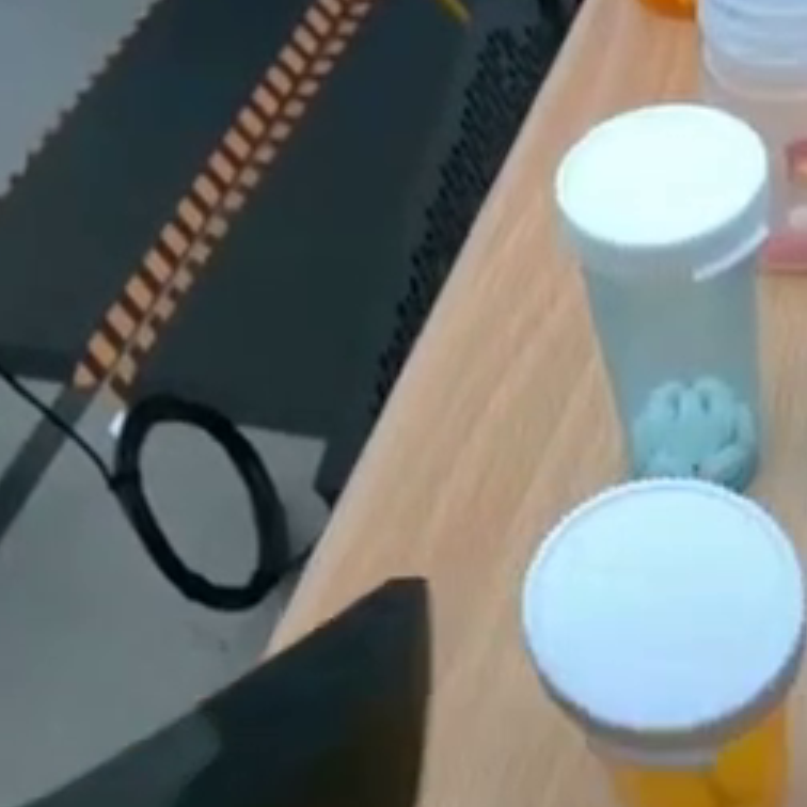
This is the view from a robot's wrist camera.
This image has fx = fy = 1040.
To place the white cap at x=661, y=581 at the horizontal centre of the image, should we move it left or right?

left

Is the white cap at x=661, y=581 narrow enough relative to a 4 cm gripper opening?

yep

